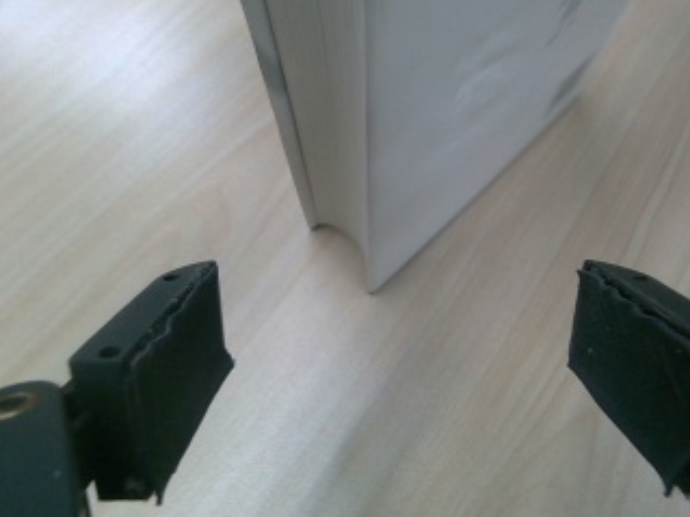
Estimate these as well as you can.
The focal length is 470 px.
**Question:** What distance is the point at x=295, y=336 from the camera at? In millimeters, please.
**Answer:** 191 millimeters

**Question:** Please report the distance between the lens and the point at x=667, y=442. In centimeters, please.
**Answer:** 6.2 centimeters

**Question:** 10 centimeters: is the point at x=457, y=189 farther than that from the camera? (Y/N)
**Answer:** Y

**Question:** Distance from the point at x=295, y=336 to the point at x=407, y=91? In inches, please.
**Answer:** 4.3 inches

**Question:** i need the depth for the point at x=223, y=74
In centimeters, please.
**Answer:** 26.1 centimeters

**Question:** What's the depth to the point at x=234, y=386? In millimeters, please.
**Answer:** 183 millimeters

